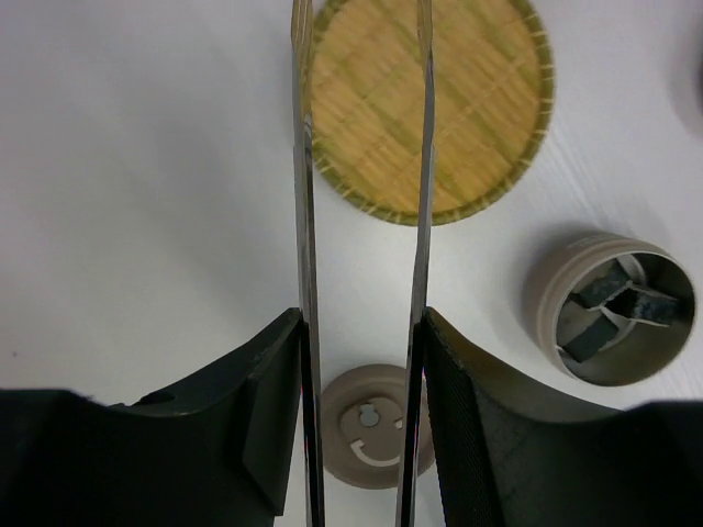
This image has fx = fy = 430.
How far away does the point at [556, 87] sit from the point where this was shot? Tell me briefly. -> 31.4 cm.
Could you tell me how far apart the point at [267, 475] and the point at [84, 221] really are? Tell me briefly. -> approx 30.9 cm
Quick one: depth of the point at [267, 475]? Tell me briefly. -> The camera is 9.4 cm from the point at [267, 475].
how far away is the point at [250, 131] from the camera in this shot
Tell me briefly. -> The depth is 31.3 cm.
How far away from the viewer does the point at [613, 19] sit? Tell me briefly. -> 30.3 cm or so.
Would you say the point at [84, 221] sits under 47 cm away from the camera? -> Yes
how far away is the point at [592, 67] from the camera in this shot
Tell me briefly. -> Its depth is about 31.2 cm.
